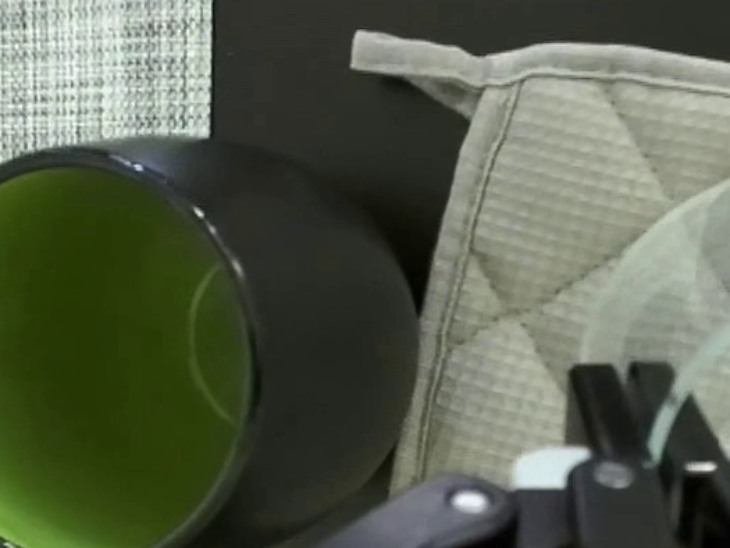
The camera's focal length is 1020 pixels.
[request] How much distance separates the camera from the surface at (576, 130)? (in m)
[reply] 0.276 metres.
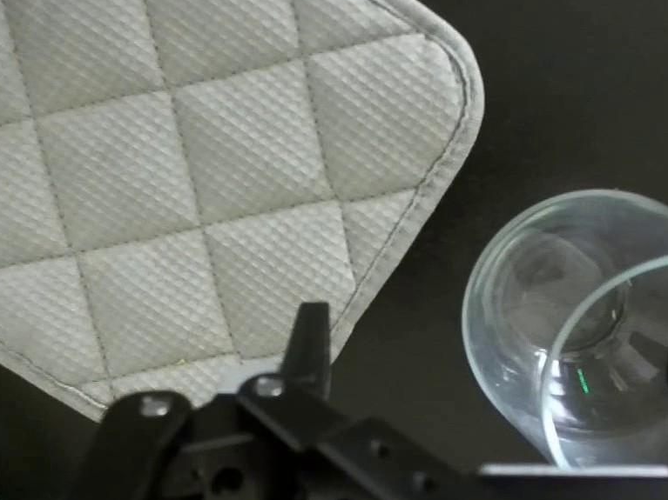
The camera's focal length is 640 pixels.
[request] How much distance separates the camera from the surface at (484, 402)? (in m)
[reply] 0.261 metres.
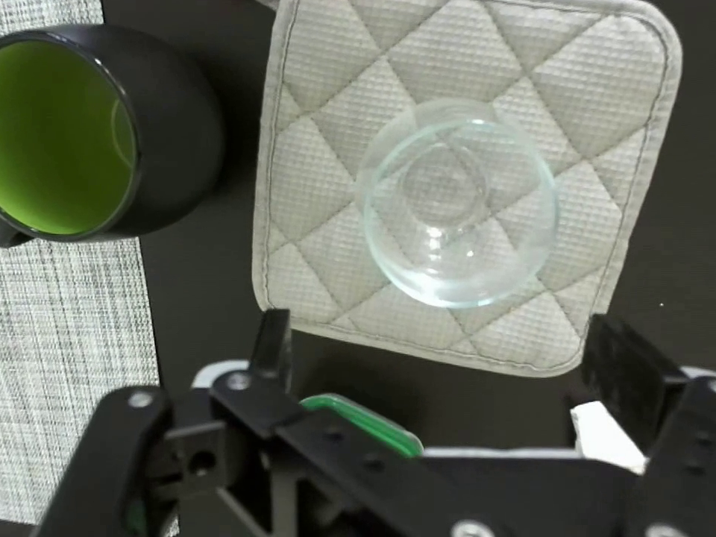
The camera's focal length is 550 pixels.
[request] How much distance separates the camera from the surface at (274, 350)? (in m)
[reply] 0.130 metres.
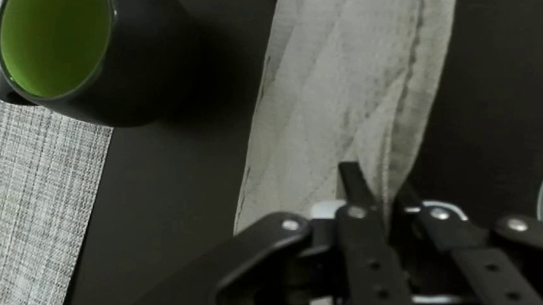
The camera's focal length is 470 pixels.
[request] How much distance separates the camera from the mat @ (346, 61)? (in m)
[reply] 0.180 metres.
